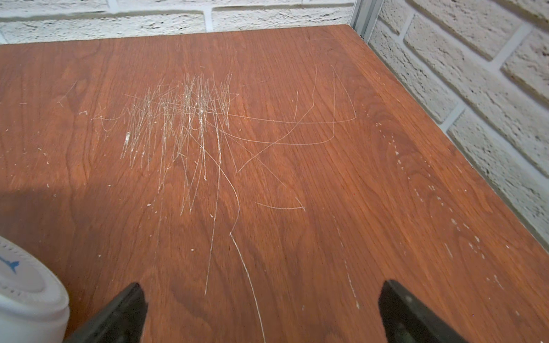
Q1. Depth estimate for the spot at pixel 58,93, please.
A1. 265 millimetres.

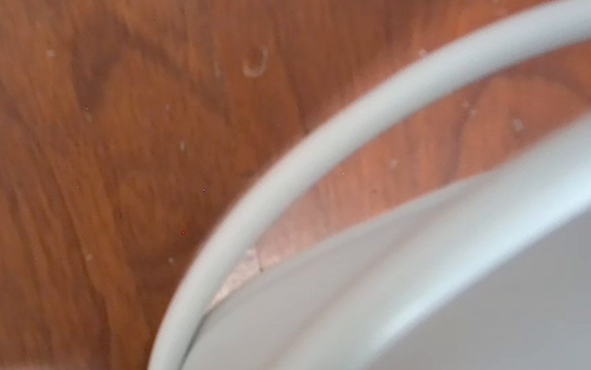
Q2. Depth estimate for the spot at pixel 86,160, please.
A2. 75 millimetres.

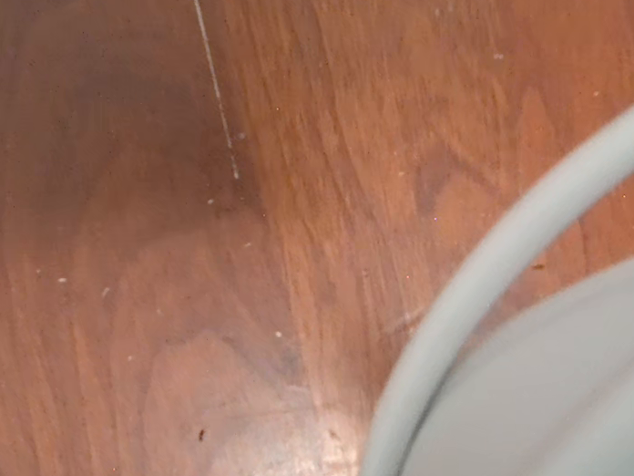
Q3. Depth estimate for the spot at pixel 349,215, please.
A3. 138 millimetres.

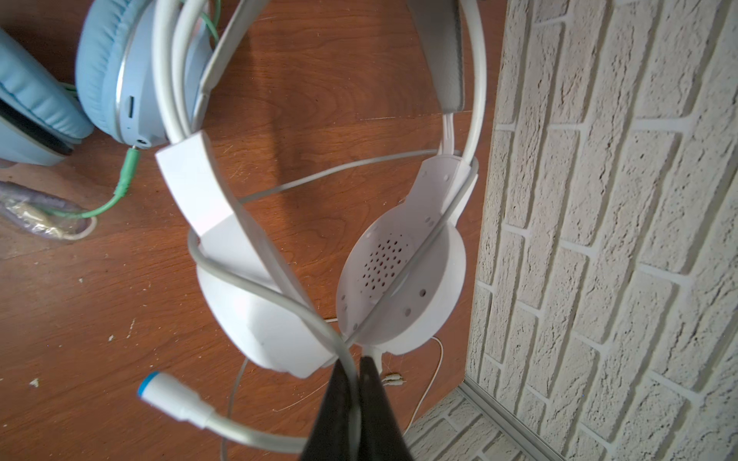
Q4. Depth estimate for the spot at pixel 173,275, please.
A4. 247 millimetres.

